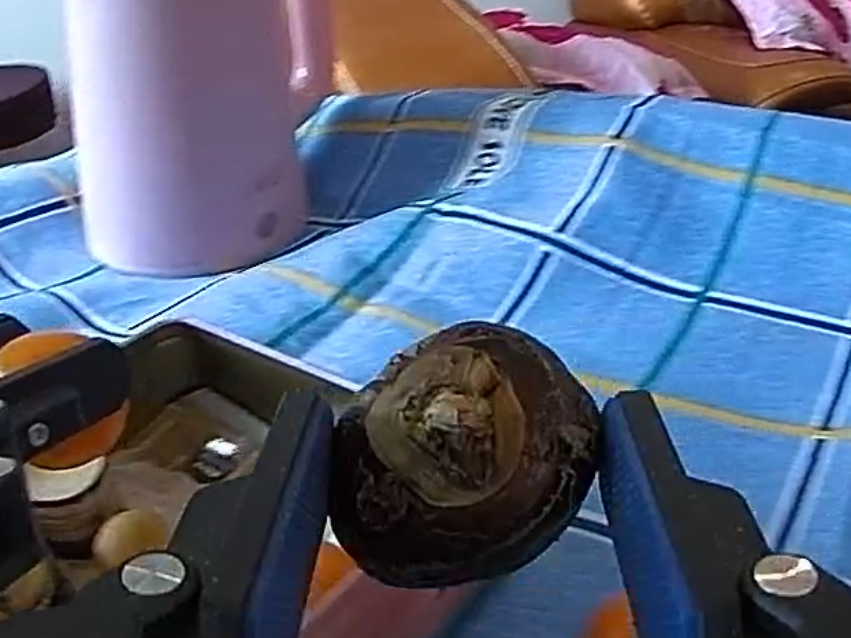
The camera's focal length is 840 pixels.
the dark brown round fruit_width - 1.6 in
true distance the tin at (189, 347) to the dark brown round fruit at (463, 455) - 9.1 in
